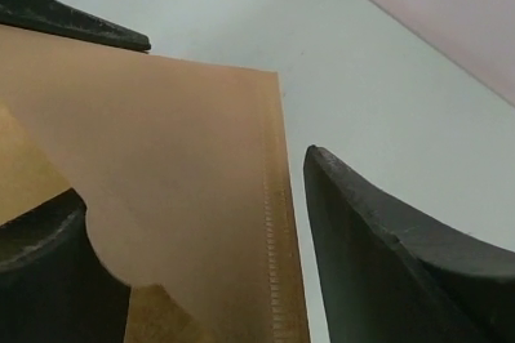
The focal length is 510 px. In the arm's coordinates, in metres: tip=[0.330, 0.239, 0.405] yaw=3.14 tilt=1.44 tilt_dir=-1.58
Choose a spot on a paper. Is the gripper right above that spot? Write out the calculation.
Paper: pixel (168, 145)
Going straight down, the gripper lands at: (223, 156)
Error right in the image ≈ -0.016 m
Error up in the image ≈ -0.001 m
Image right, in the arm's axes = (cos(yaw), sin(yaw)) = (cos(3.14), sin(3.14)) = (-1.000, 0.002)
Image up, in the arm's axes = (-sin(yaw), cos(yaw)) = (-0.002, -1.000)
Move = error right × image right + error up × image up = -0.016 × (-1.000, 0.002) + (-0.001) × (-0.002, -1.000) = (0.016, 0.001) m
Goal = tip + move = (0.330, 0.239) + (0.016, 0.001) = (0.346, 0.240) m
Length of the move = √(0.016² + 0.001²) = 0.016 m
Lined up (within 0.02 m)? 0.016 < 0.02, so yes
